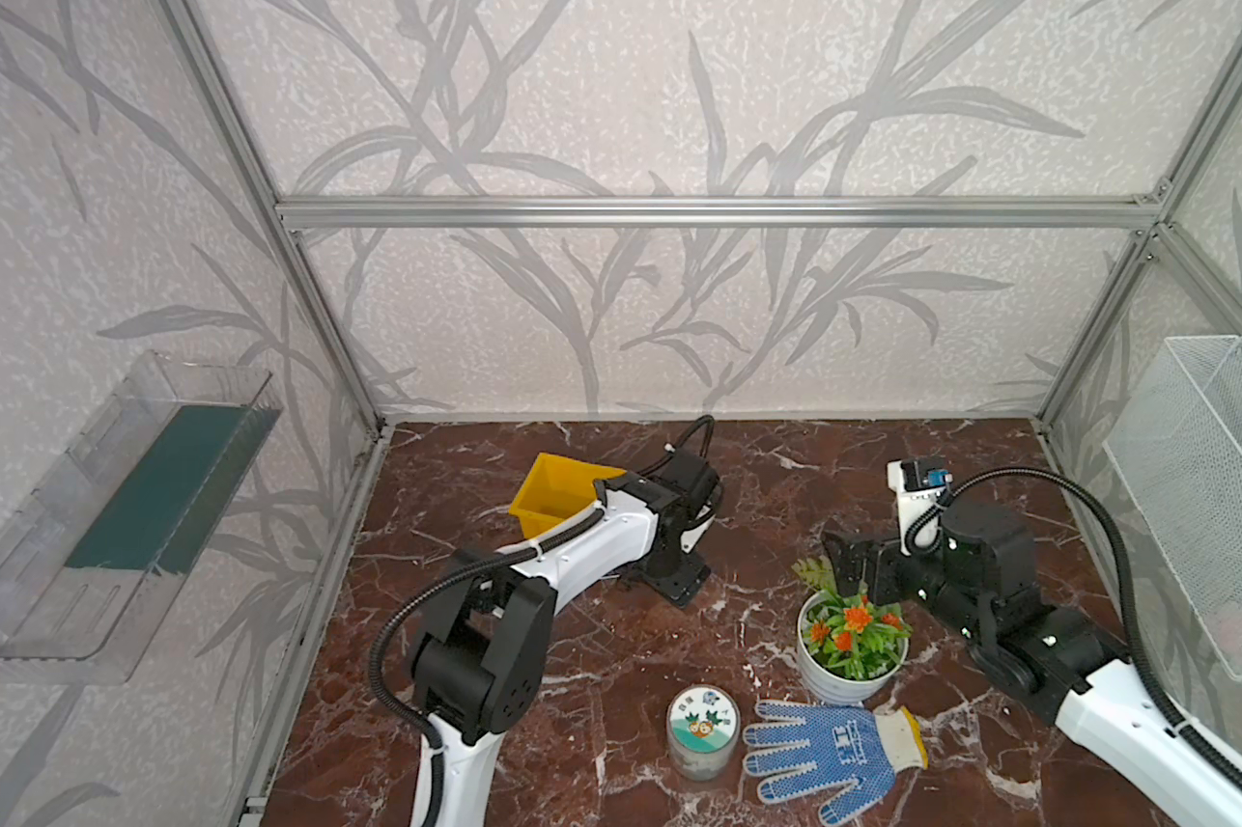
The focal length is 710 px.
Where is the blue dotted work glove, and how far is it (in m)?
(818, 749), 0.874 m
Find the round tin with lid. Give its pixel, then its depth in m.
(703, 719), 0.811 m
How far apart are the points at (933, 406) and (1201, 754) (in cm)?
87.9
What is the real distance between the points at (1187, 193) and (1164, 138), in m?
0.079
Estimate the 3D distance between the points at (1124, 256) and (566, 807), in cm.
107.0
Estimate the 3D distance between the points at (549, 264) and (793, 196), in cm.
36.4
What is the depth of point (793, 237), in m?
1.025
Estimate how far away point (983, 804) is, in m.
0.839
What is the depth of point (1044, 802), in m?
0.840
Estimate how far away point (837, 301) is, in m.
1.108
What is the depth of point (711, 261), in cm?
105.2
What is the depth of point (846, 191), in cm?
97.2
